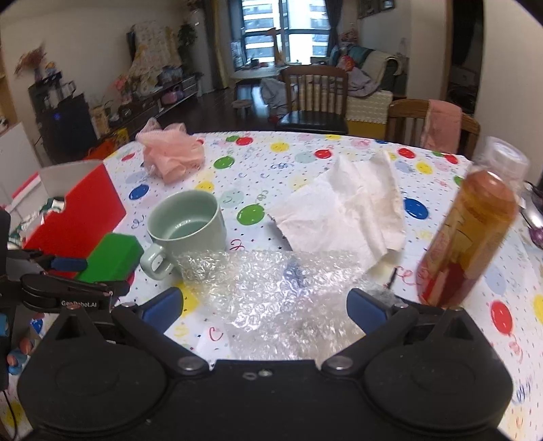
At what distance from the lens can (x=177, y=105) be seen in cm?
356.1

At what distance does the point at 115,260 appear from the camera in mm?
277

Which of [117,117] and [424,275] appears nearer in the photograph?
[424,275]

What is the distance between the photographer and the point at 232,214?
36.6 cm

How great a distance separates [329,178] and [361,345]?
291mm

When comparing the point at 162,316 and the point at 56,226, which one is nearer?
the point at 162,316

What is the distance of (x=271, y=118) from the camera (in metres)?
2.431

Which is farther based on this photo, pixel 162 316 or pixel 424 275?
pixel 424 275

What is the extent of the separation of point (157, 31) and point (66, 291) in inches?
164.63

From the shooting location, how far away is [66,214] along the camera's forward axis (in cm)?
27.0

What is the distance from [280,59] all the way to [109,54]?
9.214 ft

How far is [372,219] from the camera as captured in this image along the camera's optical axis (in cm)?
27.3

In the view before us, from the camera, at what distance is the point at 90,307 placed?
175 millimetres

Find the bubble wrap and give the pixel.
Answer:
(272,292)

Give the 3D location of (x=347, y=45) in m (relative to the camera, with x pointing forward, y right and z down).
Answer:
(3.161, 1.352, -3.083)

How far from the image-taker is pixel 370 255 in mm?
258

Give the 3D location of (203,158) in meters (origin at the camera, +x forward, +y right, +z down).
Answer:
(0.471, -0.120, -0.147)

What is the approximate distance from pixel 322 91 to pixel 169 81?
277.2cm
